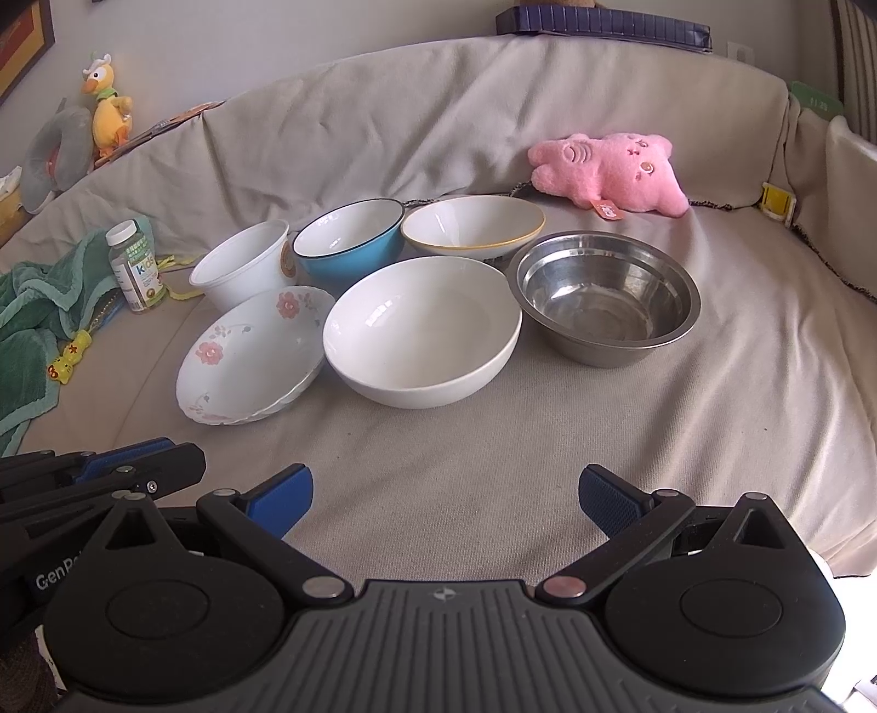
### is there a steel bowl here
Yes.

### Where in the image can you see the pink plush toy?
(606, 173)

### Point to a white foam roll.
White foam roll not found.

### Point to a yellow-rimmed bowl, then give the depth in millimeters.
(472, 225), 466 millimetres

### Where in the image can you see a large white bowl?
(422, 332)

